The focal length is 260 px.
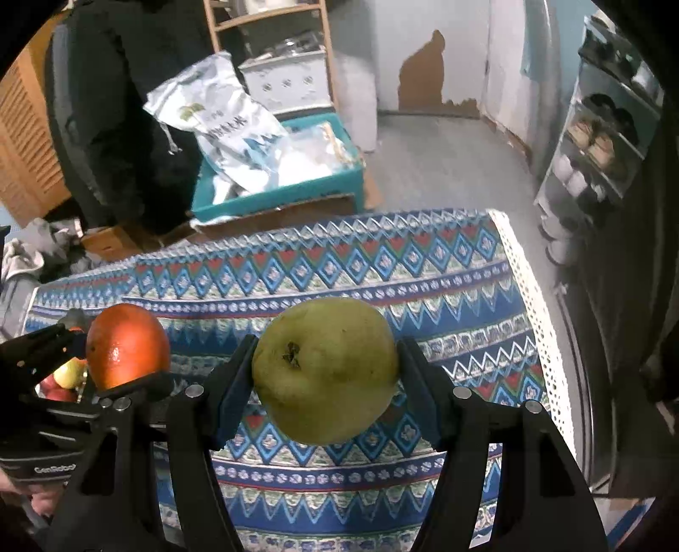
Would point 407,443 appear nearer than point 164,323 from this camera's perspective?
Yes

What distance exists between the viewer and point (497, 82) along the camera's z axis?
99.1cm

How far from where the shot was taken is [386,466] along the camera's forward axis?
0.20 metres

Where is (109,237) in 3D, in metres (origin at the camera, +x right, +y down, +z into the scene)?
(-0.844, -0.142, 0.741)

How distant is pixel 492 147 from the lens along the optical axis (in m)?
1.09

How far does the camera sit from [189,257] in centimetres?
35.6

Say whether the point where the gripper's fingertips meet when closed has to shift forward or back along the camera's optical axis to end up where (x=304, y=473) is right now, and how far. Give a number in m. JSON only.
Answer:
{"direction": "forward", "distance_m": 0.076}

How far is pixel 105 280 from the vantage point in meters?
0.37

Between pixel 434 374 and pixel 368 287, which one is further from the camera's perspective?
pixel 368 287

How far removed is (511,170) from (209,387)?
1402 mm

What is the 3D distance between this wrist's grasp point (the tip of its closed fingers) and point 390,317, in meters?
0.18

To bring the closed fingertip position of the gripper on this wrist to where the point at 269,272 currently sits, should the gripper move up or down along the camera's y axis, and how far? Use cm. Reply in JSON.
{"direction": "up", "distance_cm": 4.0}

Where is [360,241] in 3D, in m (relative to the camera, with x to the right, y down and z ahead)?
(0.041, -0.043, 0.337)

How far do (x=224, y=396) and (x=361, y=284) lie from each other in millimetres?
258

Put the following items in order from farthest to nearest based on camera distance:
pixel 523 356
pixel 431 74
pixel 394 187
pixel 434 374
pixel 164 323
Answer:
pixel 431 74 > pixel 394 187 > pixel 164 323 > pixel 523 356 > pixel 434 374

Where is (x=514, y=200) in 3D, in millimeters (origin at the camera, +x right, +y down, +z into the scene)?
(781, -311, 862)

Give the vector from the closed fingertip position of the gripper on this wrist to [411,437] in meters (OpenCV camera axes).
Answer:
(0.082, 0.126, 0.088)

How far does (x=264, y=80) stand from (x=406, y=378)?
709 millimetres

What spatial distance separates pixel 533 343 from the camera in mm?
223

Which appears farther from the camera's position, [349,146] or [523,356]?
[349,146]

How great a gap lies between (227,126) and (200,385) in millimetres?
563

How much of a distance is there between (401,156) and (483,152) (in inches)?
18.70

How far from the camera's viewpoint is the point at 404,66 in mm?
1075

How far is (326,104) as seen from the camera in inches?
23.43

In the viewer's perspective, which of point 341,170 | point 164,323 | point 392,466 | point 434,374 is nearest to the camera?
point 434,374

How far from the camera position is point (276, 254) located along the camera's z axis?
33.9 centimetres

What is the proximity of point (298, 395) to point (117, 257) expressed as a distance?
3.815 feet
